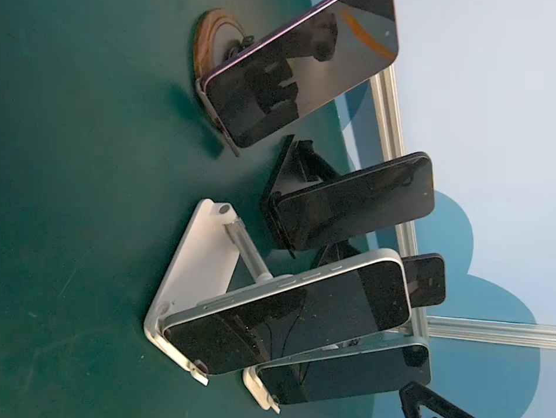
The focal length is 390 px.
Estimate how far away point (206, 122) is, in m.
0.30
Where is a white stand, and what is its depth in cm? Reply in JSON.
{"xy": [213, 245], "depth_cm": 29.3}
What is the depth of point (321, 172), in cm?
44.6
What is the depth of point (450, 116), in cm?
57.2
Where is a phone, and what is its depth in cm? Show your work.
Location: (339, 44)
Edges: (213, 120), (394, 10)
Apparent span = √((394 − 213)² + (120 − 10)²) = 212 px
Physical span ≈ 14.4 cm
Depth = focal length × physical span / apparent span = 390 × 14.4 / 212 = 26.5 cm
